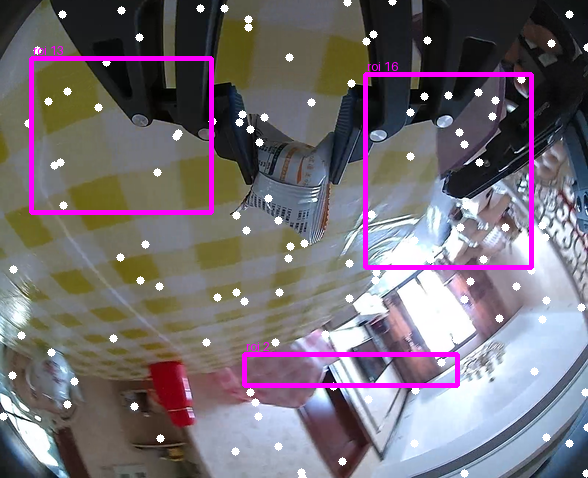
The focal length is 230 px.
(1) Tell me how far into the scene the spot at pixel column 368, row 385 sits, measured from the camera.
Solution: Roughly 2.74 m.
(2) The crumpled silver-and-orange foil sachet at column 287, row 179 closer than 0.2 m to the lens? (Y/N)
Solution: Y
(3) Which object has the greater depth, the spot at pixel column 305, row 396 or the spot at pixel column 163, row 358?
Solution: The spot at pixel column 305, row 396 is the more distant one.
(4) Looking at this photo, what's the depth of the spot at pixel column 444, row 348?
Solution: 3.79 m or so.
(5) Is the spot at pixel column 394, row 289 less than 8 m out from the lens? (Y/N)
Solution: Y
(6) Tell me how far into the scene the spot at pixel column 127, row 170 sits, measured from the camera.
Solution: It's 0.15 m away.
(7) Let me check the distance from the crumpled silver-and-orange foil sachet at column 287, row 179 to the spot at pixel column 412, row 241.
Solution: roughly 3.43 m
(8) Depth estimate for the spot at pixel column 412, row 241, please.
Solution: The depth is 3.03 m.
